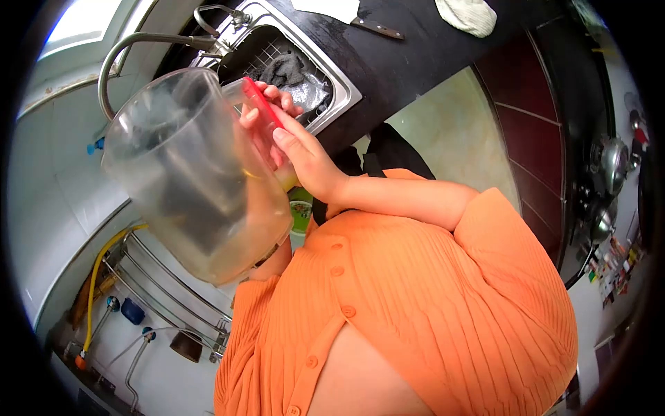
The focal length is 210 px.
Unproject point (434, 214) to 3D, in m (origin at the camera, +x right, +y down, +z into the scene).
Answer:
(0.139, 0.020, 0.266)

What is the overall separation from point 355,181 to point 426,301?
0.553ft

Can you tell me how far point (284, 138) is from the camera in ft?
0.796

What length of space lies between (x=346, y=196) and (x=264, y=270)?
0.195 metres

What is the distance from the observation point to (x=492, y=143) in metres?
1.176

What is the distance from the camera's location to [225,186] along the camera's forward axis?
20.20 inches

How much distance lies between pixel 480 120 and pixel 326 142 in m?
1.255

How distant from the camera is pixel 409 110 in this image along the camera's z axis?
1.151m

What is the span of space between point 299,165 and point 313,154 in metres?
0.021

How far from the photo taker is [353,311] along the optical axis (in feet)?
0.574

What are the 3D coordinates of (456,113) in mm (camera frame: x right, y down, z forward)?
(792, -550, 1108)

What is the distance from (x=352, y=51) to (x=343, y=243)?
0.421 meters

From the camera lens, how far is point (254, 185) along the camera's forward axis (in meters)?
0.280

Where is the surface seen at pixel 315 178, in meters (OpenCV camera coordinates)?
(-0.019, -0.025, 0.250)

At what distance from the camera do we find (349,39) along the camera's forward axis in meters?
0.387

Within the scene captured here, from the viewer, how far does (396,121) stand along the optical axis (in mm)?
1202

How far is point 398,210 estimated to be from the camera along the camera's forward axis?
0.904ft
